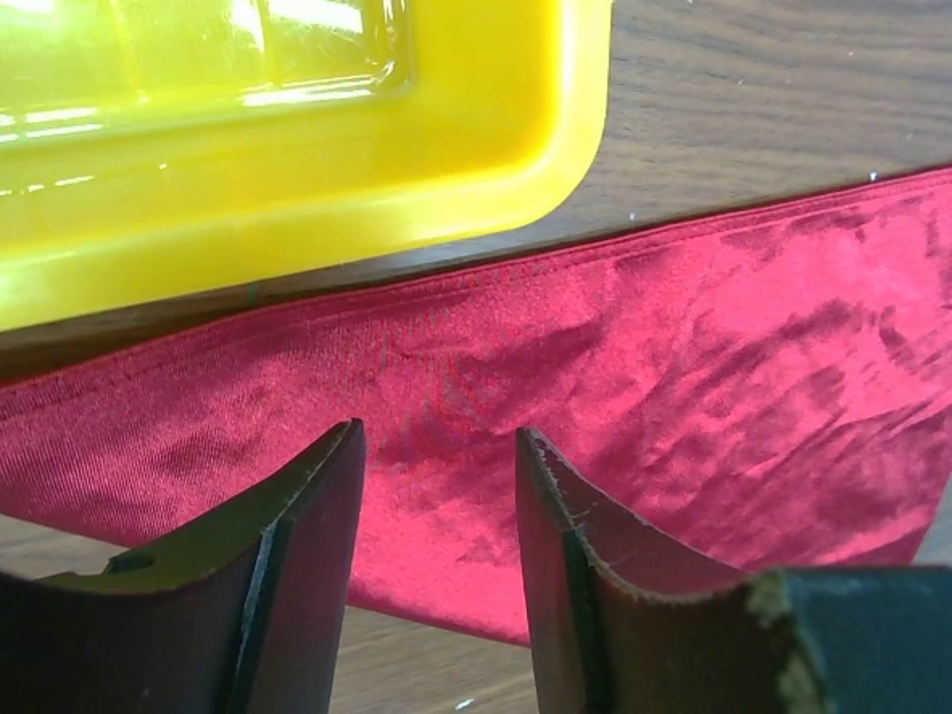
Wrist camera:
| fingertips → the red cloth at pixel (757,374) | 0.172m |
